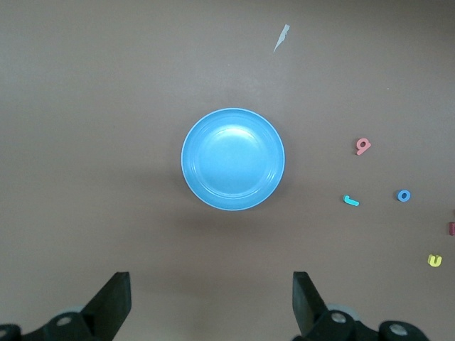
Pointing the fingers straight at the blue plate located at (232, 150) calls for a shift of 0.016 metres right and 0.073 metres up.
Along the tool axis, the blue plate sits beyond the tool tip by 0.383 metres.
